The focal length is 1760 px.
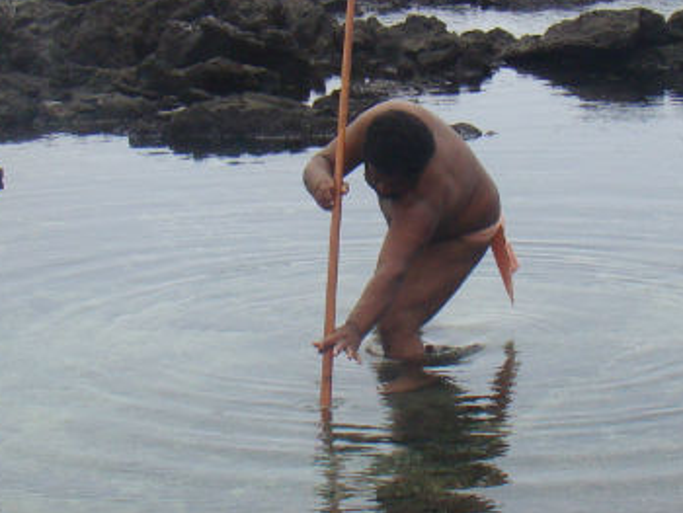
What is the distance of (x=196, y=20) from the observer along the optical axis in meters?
15.7

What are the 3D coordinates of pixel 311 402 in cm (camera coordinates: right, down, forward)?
(-12, 60, 720)

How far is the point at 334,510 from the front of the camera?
19.8ft

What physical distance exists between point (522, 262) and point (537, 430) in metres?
2.69

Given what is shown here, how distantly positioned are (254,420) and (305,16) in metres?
9.42

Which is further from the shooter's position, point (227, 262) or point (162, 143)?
point (162, 143)

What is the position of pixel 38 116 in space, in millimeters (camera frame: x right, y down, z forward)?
(-2368, -1098, 13890)

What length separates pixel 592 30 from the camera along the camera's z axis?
52.0ft

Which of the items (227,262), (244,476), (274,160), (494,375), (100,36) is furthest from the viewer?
(100,36)

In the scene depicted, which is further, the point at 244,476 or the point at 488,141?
the point at 488,141

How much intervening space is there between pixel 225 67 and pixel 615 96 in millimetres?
3261

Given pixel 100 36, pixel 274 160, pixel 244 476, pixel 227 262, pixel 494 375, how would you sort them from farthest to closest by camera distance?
pixel 100 36
pixel 274 160
pixel 227 262
pixel 494 375
pixel 244 476

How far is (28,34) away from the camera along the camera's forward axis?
15.8m

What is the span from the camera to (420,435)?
22.6 ft

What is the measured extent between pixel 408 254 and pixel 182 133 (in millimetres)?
6173

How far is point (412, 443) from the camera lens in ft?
22.3

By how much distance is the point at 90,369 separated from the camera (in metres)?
7.66

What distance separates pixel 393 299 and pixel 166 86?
25.4 feet

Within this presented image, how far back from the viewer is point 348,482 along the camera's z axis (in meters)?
6.30

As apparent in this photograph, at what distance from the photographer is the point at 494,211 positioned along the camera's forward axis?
794 centimetres

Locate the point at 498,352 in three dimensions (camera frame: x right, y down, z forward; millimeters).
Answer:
(714, 435, 7967)

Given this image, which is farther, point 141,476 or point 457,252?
point 457,252

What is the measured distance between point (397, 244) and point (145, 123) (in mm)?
6589
